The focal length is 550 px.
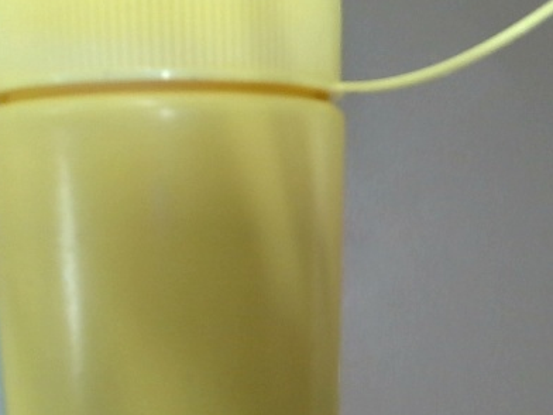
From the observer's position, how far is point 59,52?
6.6 centimetres

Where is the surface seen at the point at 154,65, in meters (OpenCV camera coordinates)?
(-0.014, -0.017, 0.065)

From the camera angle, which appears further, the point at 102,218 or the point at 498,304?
the point at 498,304

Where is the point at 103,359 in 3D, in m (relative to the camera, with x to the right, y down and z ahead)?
(-0.022, 0.019, 0.067)

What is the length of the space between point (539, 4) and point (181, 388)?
0.324 m

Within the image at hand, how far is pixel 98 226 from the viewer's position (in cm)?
6.5

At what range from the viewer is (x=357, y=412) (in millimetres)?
315

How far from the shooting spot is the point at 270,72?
0.070m

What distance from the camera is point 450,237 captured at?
12.51 inches

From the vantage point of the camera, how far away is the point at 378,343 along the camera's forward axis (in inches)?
12.42

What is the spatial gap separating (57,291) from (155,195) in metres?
0.018

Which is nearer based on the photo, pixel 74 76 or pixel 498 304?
pixel 74 76

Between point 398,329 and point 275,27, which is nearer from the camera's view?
point 275,27

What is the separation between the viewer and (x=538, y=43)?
0.320 meters

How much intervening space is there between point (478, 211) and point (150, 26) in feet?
0.937

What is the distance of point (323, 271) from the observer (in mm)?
77

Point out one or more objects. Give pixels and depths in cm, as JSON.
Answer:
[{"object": "bottle", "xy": [161, 273], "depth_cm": 6.6}]
